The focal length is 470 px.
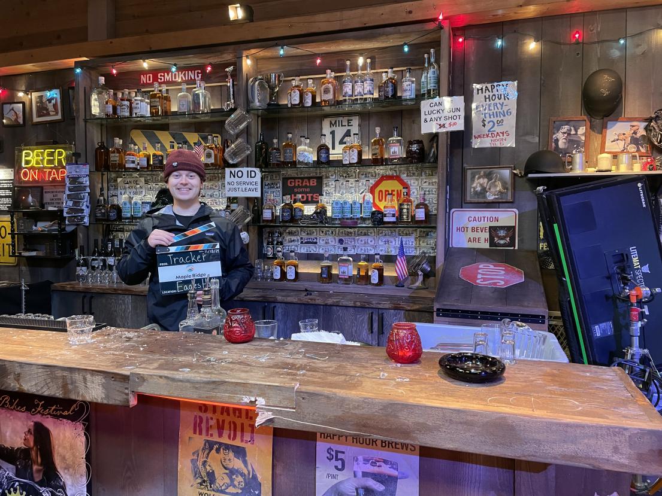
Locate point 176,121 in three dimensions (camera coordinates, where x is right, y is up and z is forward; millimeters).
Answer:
(-1238, 1012, 3758)

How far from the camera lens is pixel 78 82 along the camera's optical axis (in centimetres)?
373

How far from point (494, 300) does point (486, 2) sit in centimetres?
178

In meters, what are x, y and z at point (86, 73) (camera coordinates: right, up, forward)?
(-1.94, 1.39, 3.73)

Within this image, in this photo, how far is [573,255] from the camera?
223 cm

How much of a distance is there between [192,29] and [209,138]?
0.78m

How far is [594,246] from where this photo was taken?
226 cm

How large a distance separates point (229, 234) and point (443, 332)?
1.17 metres

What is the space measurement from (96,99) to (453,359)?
3715mm

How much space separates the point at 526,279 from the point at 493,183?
0.75m

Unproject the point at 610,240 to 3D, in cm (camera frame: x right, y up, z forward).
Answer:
(136, 3, 228)

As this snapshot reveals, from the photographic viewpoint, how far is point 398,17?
9.71ft

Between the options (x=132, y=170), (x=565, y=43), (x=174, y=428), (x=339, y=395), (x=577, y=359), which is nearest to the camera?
(x=339, y=395)

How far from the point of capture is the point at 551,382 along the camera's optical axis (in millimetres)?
1110

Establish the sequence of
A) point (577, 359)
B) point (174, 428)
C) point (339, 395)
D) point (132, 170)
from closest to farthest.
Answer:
point (339, 395)
point (174, 428)
point (577, 359)
point (132, 170)

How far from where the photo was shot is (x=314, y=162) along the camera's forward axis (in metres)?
3.44

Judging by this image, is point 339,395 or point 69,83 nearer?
point 339,395

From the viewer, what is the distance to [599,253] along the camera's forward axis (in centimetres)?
226

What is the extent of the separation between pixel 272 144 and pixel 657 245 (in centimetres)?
253

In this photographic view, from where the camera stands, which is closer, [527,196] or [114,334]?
[114,334]

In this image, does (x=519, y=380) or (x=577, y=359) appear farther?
(x=577, y=359)

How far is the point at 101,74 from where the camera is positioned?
3.85 metres

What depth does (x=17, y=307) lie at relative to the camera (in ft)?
11.4
